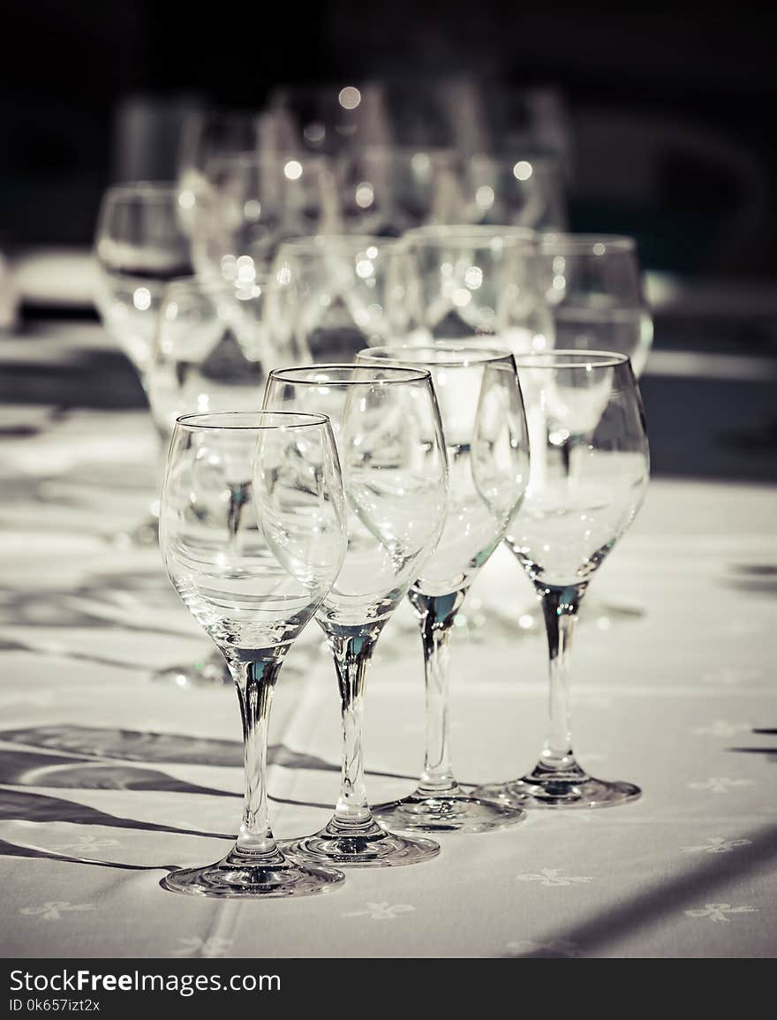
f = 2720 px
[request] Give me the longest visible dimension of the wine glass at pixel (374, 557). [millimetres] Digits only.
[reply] 196
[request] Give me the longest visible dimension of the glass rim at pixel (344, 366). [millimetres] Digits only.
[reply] 64
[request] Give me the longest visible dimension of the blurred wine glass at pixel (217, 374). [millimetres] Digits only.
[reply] 215
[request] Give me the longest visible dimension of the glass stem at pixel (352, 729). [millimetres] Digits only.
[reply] 80
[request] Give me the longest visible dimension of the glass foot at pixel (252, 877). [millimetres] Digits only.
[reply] 70
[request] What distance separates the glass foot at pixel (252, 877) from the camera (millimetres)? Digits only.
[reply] 1038
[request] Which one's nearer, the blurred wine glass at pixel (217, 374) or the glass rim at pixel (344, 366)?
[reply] glass rim
